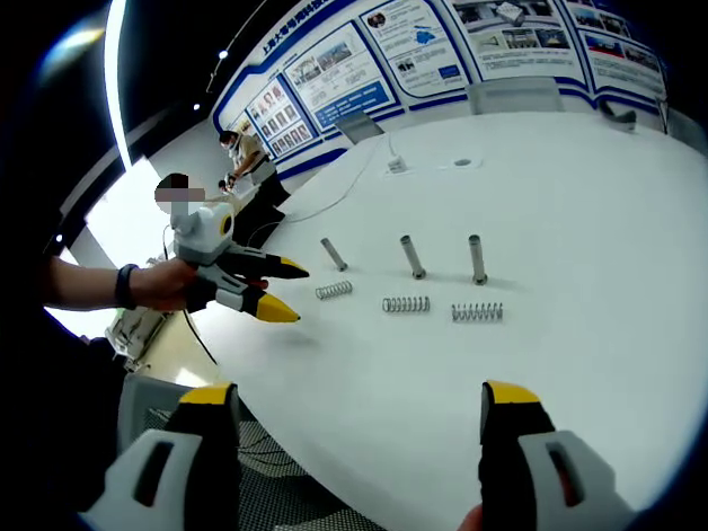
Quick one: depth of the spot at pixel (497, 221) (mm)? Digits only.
280
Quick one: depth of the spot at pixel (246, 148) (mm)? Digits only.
2032
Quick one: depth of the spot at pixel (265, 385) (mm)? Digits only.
259
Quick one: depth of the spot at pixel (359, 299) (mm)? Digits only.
300
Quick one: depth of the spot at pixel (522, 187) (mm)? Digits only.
304
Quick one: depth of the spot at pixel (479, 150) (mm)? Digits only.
476
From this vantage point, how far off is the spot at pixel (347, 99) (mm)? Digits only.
2128
